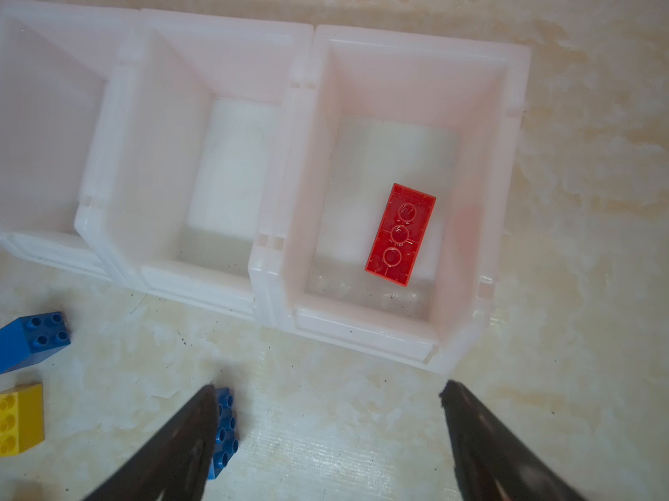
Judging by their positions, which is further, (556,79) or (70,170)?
(70,170)

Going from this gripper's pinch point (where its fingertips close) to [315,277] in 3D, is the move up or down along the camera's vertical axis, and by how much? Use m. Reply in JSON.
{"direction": "up", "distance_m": 0.026}

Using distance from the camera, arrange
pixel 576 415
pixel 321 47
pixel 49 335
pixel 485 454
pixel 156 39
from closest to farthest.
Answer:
pixel 485 454, pixel 321 47, pixel 156 39, pixel 576 415, pixel 49 335

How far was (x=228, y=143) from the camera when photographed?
24.8cm

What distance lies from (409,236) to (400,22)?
0.178 metres

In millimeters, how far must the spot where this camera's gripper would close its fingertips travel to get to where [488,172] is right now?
132

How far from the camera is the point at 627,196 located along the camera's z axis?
0.684 feet

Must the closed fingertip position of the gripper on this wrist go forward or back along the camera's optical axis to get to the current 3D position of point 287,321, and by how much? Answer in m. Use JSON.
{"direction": "forward", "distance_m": 0.095}

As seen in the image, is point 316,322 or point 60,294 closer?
point 316,322

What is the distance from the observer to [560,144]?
0.216 m

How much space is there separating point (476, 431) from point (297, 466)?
0.203 m

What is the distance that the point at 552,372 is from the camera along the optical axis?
0.687ft

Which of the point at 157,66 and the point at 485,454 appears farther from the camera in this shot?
the point at 157,66

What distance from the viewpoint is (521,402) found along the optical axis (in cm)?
21.1

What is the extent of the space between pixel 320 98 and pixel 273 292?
0.364ft

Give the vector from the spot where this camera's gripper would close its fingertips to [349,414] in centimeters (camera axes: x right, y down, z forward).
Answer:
(1.4, 7.4, 12.9)

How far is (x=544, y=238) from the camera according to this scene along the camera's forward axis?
214 mm

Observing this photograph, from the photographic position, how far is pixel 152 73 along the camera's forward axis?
184 mm

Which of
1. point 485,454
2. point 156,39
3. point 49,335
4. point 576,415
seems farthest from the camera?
point 49,335

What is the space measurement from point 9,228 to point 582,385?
1.484 feet

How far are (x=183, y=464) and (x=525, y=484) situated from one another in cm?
8.2

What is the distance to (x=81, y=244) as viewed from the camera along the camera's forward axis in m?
0.225

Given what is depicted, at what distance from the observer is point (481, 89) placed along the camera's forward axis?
17.0cm

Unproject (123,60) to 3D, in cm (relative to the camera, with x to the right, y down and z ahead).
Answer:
(-13.9, -11.7, 17.8)

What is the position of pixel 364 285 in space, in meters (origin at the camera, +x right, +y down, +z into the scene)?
(0.024, 0.026, 0.227)

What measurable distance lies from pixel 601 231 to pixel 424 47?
18.2 centimetres

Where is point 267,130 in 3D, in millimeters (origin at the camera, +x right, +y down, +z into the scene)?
(-59, -100, 244)
